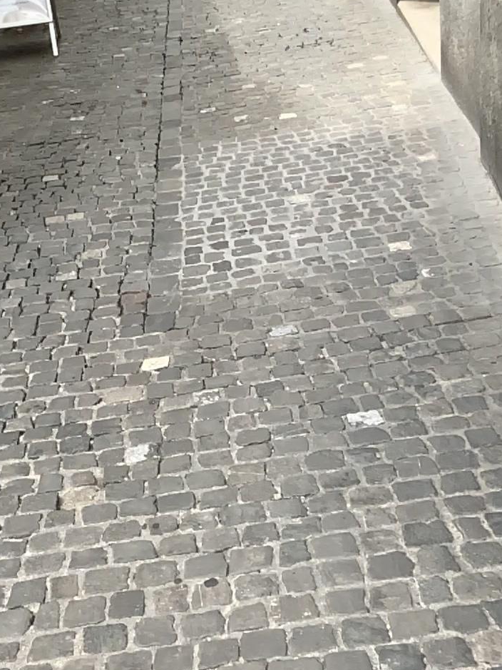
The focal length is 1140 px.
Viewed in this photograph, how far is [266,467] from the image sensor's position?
9.97 ft

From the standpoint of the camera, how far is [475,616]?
7.81ft

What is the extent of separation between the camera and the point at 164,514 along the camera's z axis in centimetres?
287

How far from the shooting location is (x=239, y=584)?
2.57m

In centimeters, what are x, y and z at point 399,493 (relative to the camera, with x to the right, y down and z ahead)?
(37, 40, 285)

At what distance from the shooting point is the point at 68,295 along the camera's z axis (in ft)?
14.4

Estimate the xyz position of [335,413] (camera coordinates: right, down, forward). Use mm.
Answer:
(243, 226, 3278)

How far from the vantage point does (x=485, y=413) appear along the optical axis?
10.4 ft

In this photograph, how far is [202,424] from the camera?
3.31 metres

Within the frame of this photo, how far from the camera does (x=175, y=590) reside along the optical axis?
101 inches

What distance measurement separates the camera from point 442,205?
4809 millimetres
